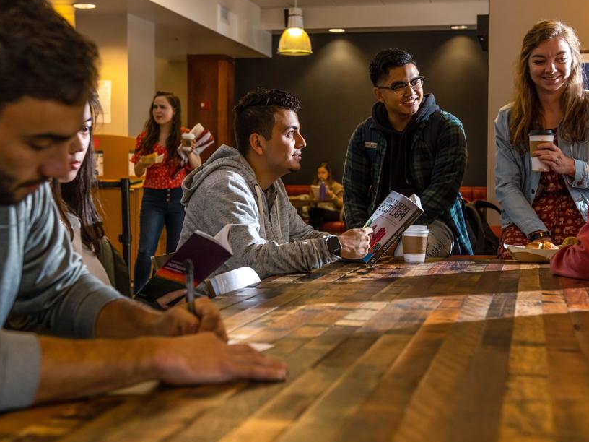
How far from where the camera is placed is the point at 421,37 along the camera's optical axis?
38.6ft

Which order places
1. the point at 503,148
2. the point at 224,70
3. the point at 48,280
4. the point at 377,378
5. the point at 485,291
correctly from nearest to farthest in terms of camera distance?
the point at 377,378, the point at 48,280, the point at 485,291, the point at 503,148, the point at 224,70

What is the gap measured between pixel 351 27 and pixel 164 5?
385cm

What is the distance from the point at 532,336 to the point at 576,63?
2.26 meters

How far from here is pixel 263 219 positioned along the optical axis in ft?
9.25

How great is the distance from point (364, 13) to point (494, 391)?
10846 mm

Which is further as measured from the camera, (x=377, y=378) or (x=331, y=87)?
(x=331, y=87)

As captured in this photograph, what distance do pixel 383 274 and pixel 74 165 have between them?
95 cm

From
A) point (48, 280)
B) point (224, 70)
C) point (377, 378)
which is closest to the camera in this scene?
point (377, 378)

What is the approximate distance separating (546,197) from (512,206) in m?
0.17

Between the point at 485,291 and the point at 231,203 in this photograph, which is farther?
the point at 231,203

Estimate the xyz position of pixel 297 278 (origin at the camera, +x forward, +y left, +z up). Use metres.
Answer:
(2.33, -0.01, -0.17)

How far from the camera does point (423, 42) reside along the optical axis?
38.6ft

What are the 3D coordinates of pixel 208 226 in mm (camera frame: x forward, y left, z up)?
(2575, 277, -17)

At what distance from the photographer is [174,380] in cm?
106

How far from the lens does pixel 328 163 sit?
12.4 m

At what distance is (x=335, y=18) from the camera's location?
1144cm

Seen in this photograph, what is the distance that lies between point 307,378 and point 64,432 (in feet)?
1.18

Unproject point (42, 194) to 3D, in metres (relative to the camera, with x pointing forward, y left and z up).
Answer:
(1.43, 0.45, 0.05)

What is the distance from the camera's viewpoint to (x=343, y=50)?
39.9 feet

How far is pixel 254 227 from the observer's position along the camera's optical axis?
8.35ft

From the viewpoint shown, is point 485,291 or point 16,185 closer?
point 16,185

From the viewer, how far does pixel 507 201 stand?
3.27 metres
